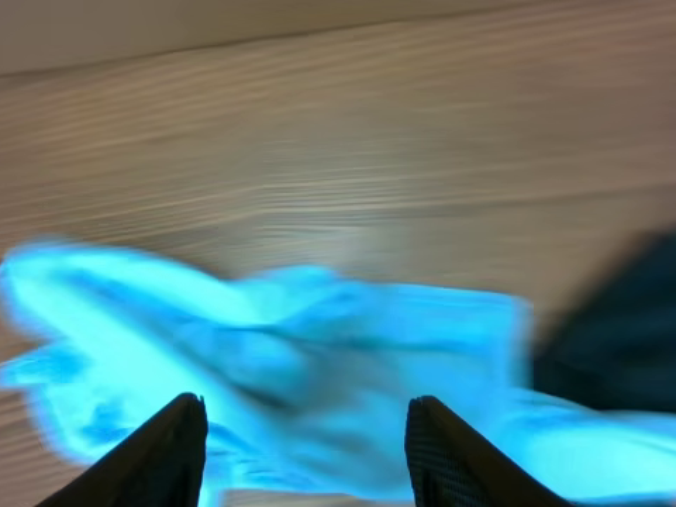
> How close are the fingertips to the black garment @ (654, 351), distance-wise, in m?
About 0.357 meters
